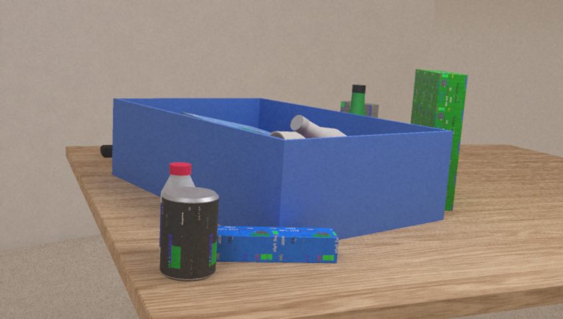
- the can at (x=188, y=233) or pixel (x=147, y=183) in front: can at (x=188, y=233)
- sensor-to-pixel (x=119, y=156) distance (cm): 139
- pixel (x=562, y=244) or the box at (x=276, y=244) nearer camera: box at (x=276, y=244)
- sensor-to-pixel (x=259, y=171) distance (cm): 99
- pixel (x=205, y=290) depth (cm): 80
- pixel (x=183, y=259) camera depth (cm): 82
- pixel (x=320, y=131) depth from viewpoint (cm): 116
